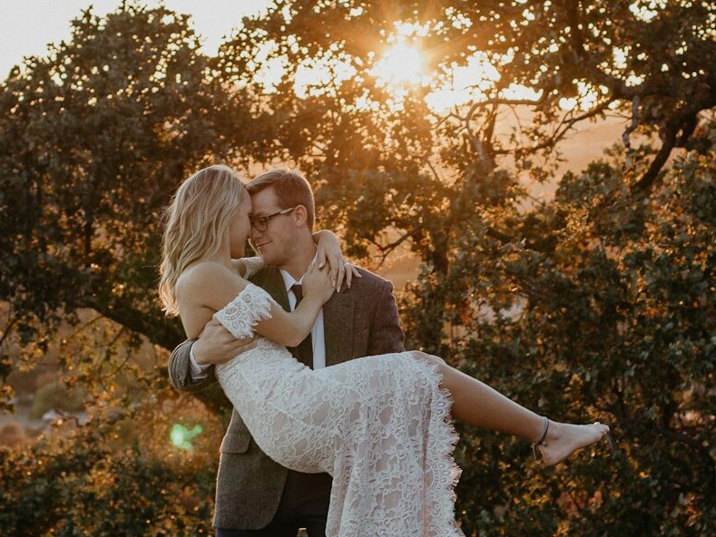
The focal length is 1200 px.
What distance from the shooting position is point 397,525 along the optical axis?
13.1 ft

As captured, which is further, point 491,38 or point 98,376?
point 98,376

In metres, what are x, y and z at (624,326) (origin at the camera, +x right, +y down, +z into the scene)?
(1.75, 0.38, 7.98)

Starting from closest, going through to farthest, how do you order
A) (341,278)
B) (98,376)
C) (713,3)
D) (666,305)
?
(341,278), (666,305), (713,3), (98,376)

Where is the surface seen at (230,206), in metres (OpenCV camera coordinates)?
(-0.43, -0.21, 4.01)

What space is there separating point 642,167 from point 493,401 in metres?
6.24

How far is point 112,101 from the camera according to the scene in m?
10.6

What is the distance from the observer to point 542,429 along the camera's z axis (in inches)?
174

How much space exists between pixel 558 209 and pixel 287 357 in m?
4.93

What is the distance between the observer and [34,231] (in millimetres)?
10926

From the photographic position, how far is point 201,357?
13.3 feet

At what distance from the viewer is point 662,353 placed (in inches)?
282

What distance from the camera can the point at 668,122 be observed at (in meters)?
10.3

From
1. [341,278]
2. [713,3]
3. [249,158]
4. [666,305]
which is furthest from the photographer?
[249,158]

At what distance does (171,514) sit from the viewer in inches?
472

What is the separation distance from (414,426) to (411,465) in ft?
0.43

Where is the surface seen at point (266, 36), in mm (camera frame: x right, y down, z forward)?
(-868, -2190, 11333)

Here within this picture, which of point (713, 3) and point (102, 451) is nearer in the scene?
point (713, 3)

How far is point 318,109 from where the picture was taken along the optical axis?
11.2 metres

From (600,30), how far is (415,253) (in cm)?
239

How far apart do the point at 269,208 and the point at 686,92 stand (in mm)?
6365

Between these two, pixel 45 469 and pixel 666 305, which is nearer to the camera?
pixel 666 305

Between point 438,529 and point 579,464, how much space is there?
343cm
